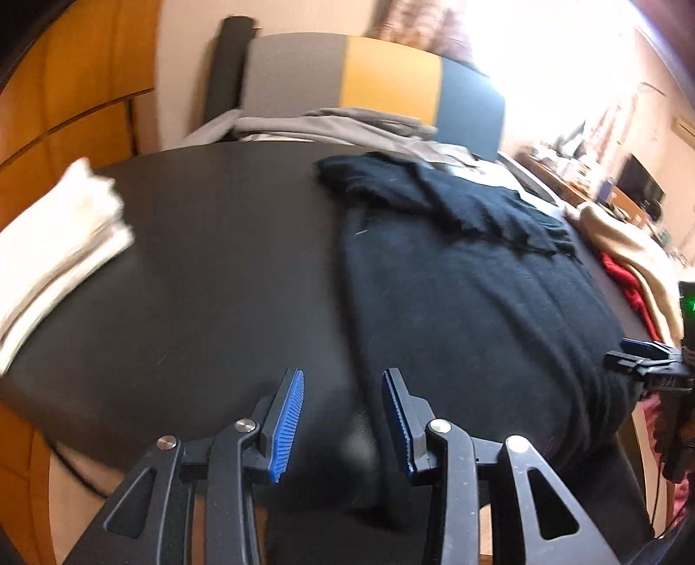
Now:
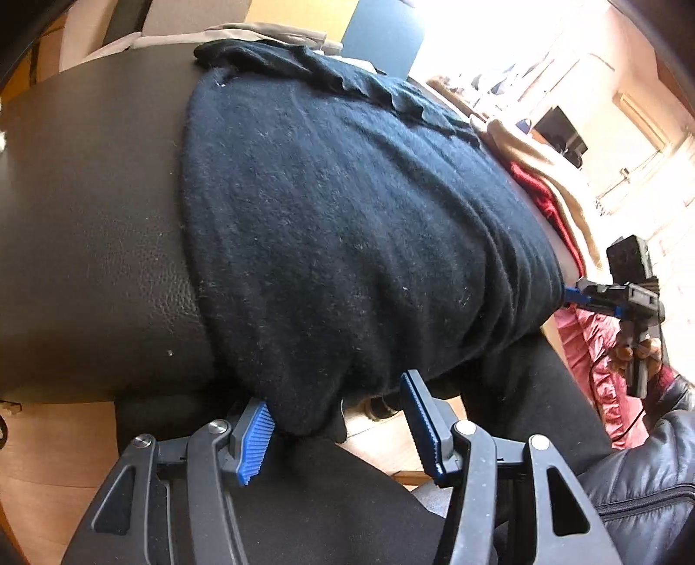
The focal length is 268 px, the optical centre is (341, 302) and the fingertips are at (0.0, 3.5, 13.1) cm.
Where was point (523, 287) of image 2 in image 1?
[601, 416]
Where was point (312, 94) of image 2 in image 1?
[436, 235]
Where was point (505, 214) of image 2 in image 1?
[595, 344]
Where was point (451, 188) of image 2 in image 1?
[552, 346]
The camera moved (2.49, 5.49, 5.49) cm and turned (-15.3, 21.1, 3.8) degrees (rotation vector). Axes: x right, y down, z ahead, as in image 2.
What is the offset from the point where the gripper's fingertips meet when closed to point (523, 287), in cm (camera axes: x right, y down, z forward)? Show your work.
Match in image 1: (601, 416)
Lens distortion: too large to triangulate
Depth by eye ≈ 19.1 cm
Right of the camera ≈ 15.7 cm
Down from the camera ≈ -1.4 cm
Offset = (right, down, depth) − fingertips = (15.7, -1.4, 19.1) − (0.0, 3.5, 13.1) = (15.7, -4.9, 6.0) cm
Between the fingers? no
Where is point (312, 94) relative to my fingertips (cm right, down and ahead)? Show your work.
Match in image 1: (436, 235)
Lens distortion: too large to triangulate
Depth by eye ≈ 18.5 cm
Right of the camera ≈ -2.5 cm
Down from the camera ≈ -18.6 cm
Offset = (right, down, depth) − fingertips = (-2.5, -18.6, 18.5) − (0.0, 3.5, 13.1) = (-2.5, -22.1, 5.4) cm
Between the fingers? no
